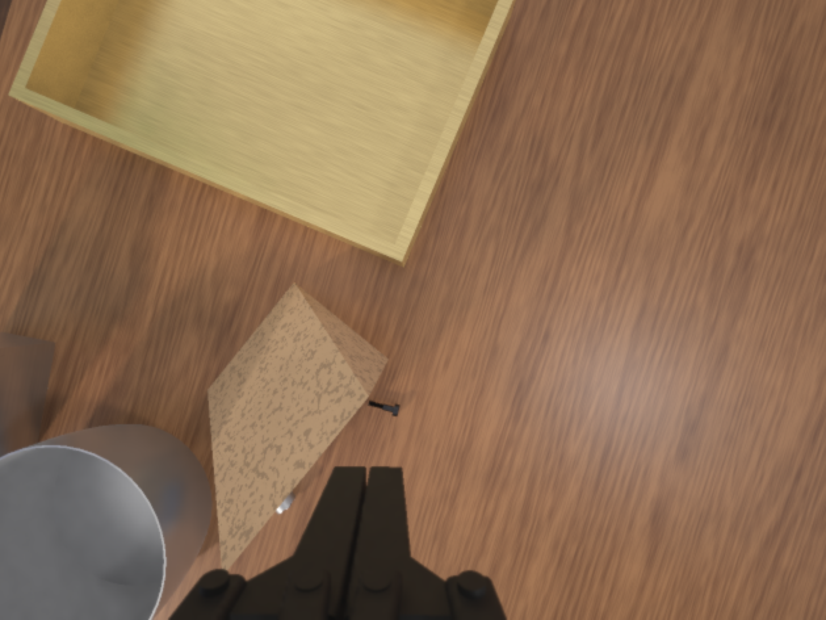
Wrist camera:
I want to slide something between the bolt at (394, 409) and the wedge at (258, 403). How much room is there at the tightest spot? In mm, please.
around 7 mm

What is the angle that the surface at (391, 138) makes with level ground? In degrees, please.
around 0 deg

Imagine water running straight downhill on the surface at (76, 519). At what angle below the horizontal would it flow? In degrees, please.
around 0 deg

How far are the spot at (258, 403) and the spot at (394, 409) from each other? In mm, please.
around 84 mm

